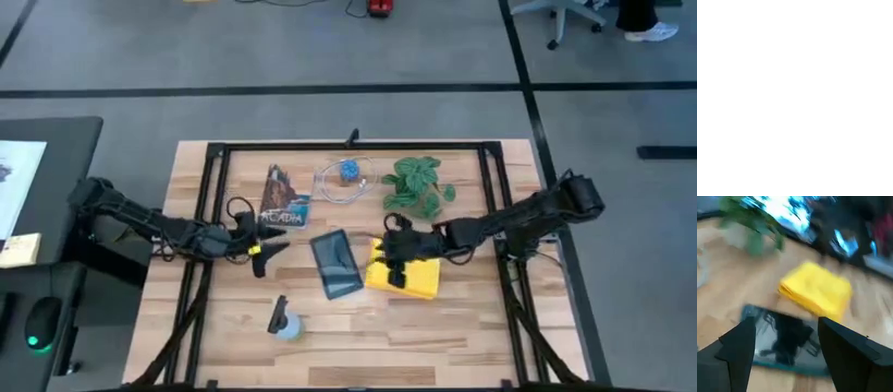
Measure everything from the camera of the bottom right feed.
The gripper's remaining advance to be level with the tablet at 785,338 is 0.15 m.
